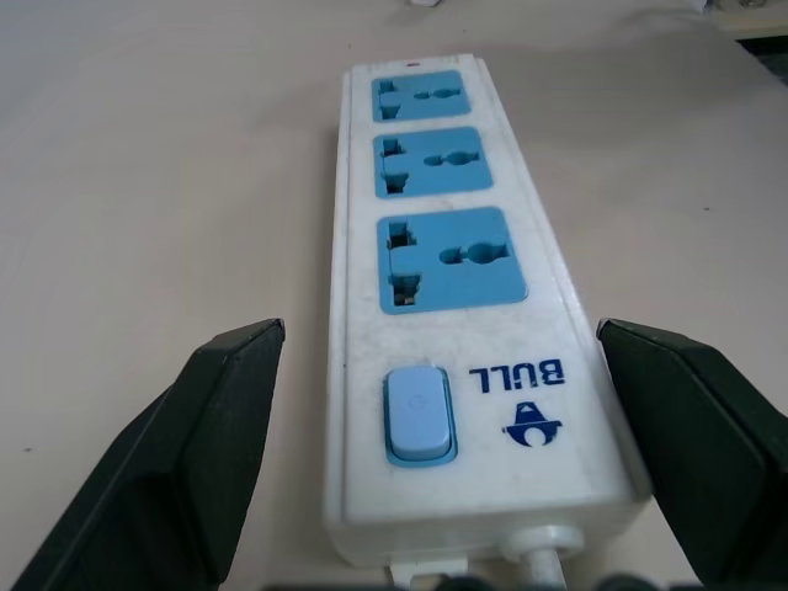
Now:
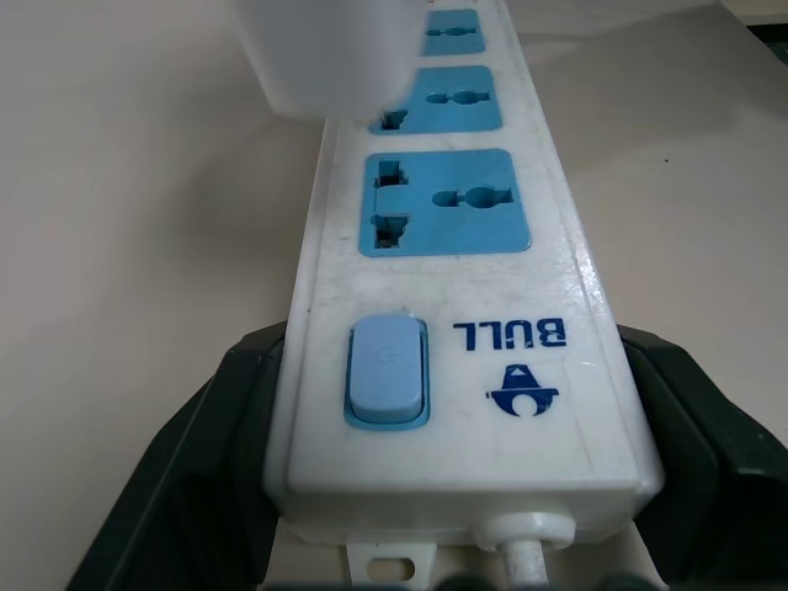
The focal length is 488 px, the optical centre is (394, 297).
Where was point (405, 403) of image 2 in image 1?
[437, 442]
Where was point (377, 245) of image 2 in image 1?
[396, 302]
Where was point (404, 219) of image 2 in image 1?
[417, 278]
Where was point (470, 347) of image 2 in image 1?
[485, 390]
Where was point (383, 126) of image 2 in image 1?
[388, 190]
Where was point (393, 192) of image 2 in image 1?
[404, 253]
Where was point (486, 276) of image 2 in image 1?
[493, 324]
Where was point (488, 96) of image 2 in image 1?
[477, 156]
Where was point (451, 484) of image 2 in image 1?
[479, 507]
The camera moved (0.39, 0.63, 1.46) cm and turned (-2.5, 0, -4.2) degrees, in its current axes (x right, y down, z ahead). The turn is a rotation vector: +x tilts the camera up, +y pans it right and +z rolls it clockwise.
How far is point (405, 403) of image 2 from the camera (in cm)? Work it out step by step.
In image 1: (437, 442)
Lens distortion: small
Without the rotation = (437, 442) rotated by (2.5, 0, 4.2) degrees = (427, 422)
Disparity in x = 427 − 405 = 22 px
Pixels from centre = 427 − 394 = 33 px
Depth = (focal length × move right − pixels from centre × move ahead) ÷ disparity = (488 × 0.39 − 33 × 1.46) ÷ 22 = (190.32 − 48.18) ÷ 22 = 142.14 ÷ 22 = 6.5 cm
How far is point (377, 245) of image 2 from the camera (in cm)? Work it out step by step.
In image 1: (396, 302)
Lens distortion: small
Without the rotation = (396, 302) rotated by (2.5, 0, 4.2) degrees = (396, 281)
Disparity in y = 281 − 245 = 36 px
Pixels from centre = 281 − 297 = -16 px
Depth = (focal length × move down − pixels from centre × move ahead) ÷ disparity = (488 × 0.63 − (-16) × 1.46) ÷ 36 = (307.44 − (-23.36)) ÷ 36 = 330.8 ÷ 36 = 9.2 cm
